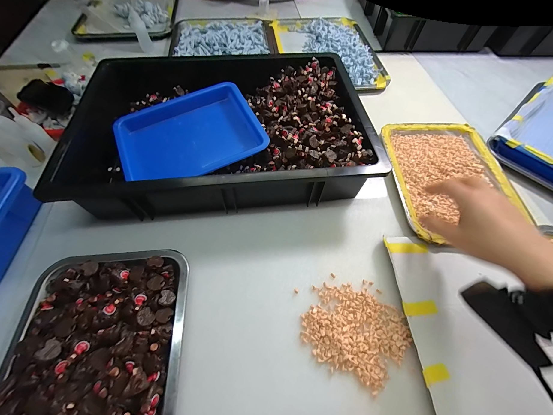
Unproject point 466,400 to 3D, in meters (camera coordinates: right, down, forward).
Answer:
(0.209, 0.212, 0.260)

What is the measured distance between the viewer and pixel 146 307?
0.882 feet

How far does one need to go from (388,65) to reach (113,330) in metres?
0.793

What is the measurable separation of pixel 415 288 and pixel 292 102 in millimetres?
340

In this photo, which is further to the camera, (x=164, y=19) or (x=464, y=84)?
(x=164, y=19)

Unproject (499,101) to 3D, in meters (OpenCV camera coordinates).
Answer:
(0.513, -0.245, 0.546)

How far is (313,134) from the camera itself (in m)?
0.376

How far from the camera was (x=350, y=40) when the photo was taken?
647 mm

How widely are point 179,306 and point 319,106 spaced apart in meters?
0.368

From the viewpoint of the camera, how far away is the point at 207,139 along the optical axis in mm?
405

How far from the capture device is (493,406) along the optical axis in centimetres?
25.7

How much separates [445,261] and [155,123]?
1.657 ft

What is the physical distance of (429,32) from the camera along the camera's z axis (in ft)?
2.027

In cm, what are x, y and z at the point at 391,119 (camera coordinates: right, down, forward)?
(26.7, -20.5, 54.9)

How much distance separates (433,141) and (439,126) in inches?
1.54

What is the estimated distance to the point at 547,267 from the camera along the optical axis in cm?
18.0

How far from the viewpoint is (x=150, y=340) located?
258 mm

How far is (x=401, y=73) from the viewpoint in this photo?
61.5 cm

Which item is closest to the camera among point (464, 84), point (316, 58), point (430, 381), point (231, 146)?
point (430, 381)

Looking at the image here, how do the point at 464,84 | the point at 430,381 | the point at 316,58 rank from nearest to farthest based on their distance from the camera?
the point at 430,381, the point at 316,58, the point at 464,84

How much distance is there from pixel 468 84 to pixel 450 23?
0.571ft

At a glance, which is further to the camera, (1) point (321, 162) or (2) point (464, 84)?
(2) point (464, 84)

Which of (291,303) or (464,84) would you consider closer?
(291,303)
